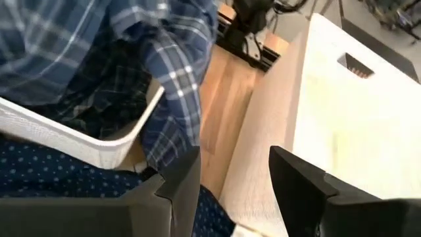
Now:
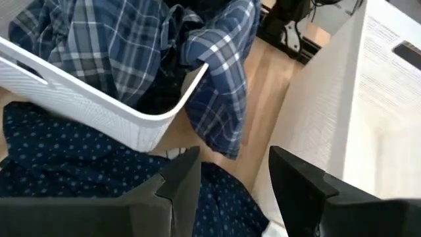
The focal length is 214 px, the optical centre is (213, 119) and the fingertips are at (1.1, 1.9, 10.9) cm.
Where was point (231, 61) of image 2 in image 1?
[187, 90]
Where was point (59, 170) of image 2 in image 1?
[17, 195]
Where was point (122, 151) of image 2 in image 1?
[86, 170]
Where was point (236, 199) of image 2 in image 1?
[204, 206]
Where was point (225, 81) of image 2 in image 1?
[180, 107]
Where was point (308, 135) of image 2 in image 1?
[266, 144]
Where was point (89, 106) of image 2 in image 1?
[45, 133]
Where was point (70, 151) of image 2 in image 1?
[29, 175]
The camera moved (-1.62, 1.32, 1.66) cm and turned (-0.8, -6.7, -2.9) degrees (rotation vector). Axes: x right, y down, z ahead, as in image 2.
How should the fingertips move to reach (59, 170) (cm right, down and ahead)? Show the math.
In image 1: (17, 195)
Lens distortion: small
Corrected for the turn = (17, 195) rotated by (0.8, 6.7, 2.9) degrees = (56, 176)
Parallax in y = 176 − 170 = 6 px, too small to triangulate
Depth by eye ≈ 25.4 cm
Right of the camera ≈ -18.5 cm
Down from the camera ≈ 6.0 cm
From the fingertips = (right, down, depth) − fingertips = (-18.5, 6.0, 25.4) − (1.1, 1.9, 10.9) = (-19.6, 4.1, 14.5) cm
Is that point where the fingertips would close? no
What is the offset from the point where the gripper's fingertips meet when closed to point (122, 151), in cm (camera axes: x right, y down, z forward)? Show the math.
In image 1: (86, 170)
Lens distortion: small
Corrected for the turn = (86, 170) rotated by (0.8, 6.7, 2.9) degrees = (116, 158)
Parallax in y = 158 − 151 = 7 px, too small to triangulate
Depth by eye ≈ 26.7 cm
Right of the camera ≈ -11.5 cm
Down from the camera ≈ 3.9 cm
From the fingertips = (right, down, depth) − fingertips = (-11.5, 3.9, 26.7) − (1.1, 1.9, 10.9) = (-12.6, 2.0, 15.8) cm
Is that point where the fingertips would close? no
